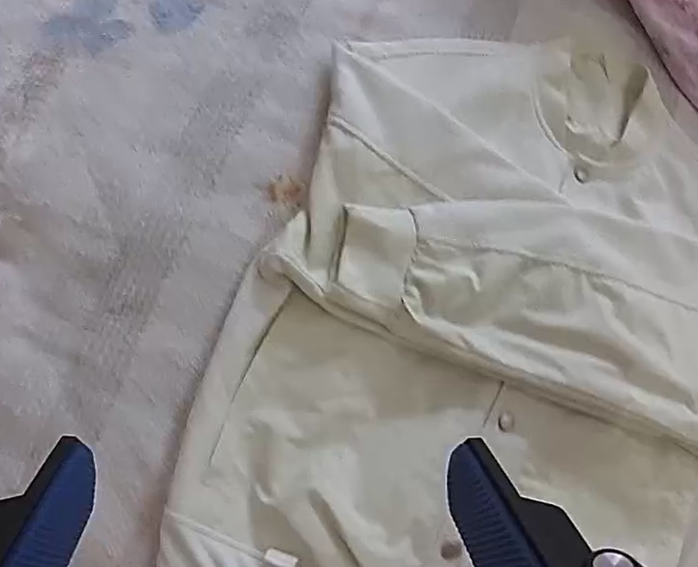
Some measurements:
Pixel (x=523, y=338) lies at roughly 49.7 centimeters from the camera.
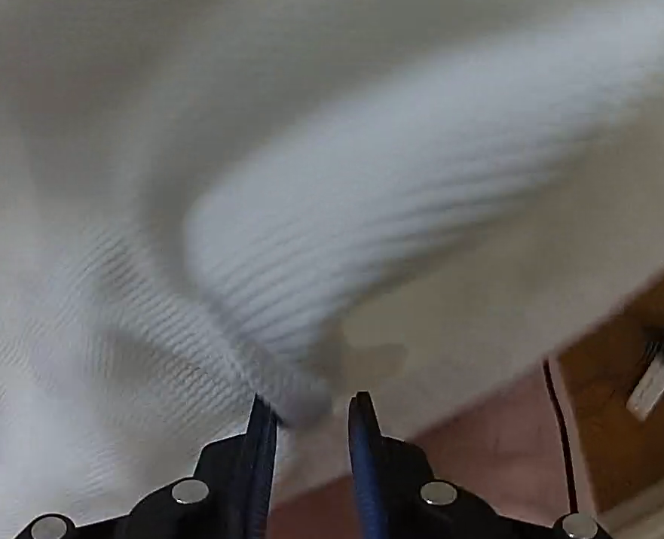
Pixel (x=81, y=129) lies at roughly 13.0 centimeters from the camera.
